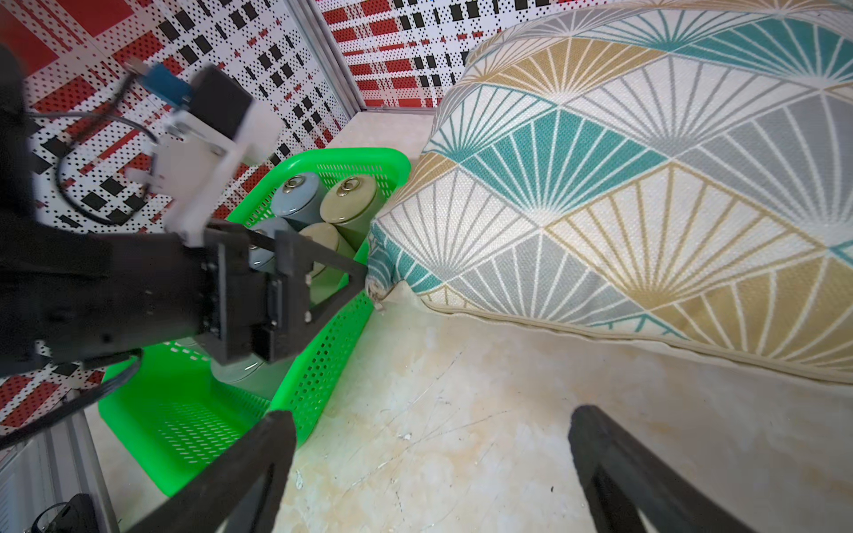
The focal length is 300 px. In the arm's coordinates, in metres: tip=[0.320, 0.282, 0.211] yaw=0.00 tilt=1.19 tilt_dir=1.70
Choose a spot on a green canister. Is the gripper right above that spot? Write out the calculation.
Green canister: at (321, 232)
Where the gripper would land: (505, 494)
Error right in the picture: about -0.161 m
Error up in the picture: about 0.224 m
Picture right, in the arm's axes = (cos(yaw), sin(yaw)) = (cos(0.00), sin(0.00)) = (1.000, 0.000)
Picture up, in the arm's axes = (-sin(yaw), cos(yaw)) = (0.000, 1.000)
Move = error right * picture right + error up * picture up = -0.161 * (1.000, 0.000) + 0.224 * (0.000, 1.000) = (-0.161, 0.224) m
New position = tip + move = (0.320, 0.282) + (-0.161, 0.224) = (0.159, 0.506) m
Length of the move = sqrt((-0.161)^2 + 0.224^2) = 0.276 m
Lined up (within 0.02 m)? 0.276 >= 0.02, so no
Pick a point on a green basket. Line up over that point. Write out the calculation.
Green basket: at (176, 417)
Where the gripper would land: (505, 494)
Error right in the picture: about -0.320 m
Error up in the picture: about 0.060 m
Picture right, in the arm's axes = (cos(yaw), sin(yaw)) = (cos(0.00), sin(0.00)) = (1.000, 0.000)
Picture up, in the arm's axes = (-sin(yaw), cos(yaw)) = (0.000, 1.000)
Move = error right * picture right + error up * picture up = -0.320 * (1.000, 0.000) + 0.060 * (0.000, 1.000) = (-0.320, 0.060) m
New position = tip + move = (0.320, 0.282) + (-0.320, 0.060) = (0.000, 0.342) m
Length of the move = sqrt((-0.320)^2 + 0.060^2) = 0.326 m
Already lined up (within 0.02 m)? 0.326 >= 0.02, so no
